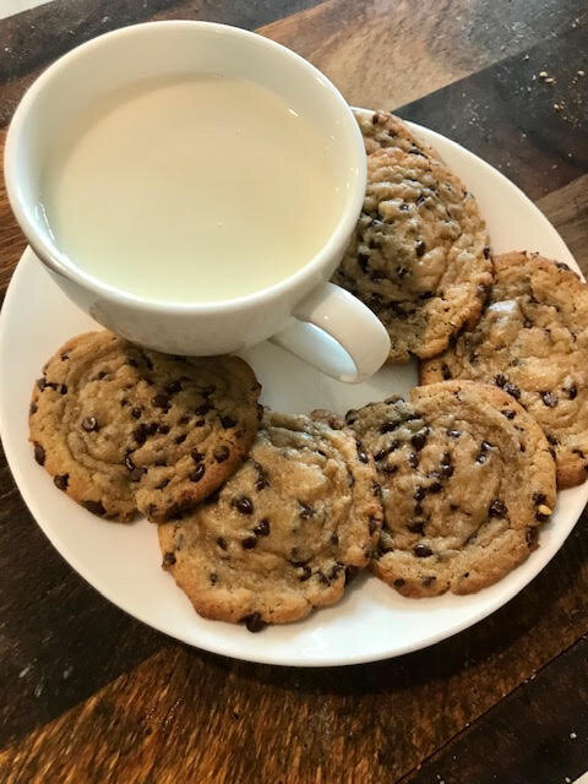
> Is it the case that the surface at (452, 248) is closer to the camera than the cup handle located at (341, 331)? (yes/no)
No.
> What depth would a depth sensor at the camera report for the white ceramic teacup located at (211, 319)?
~34.7 centimetres.
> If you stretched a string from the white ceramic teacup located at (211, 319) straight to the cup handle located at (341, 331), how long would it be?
~4.0 centimetres.
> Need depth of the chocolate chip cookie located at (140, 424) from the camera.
~38.8 centimetres.
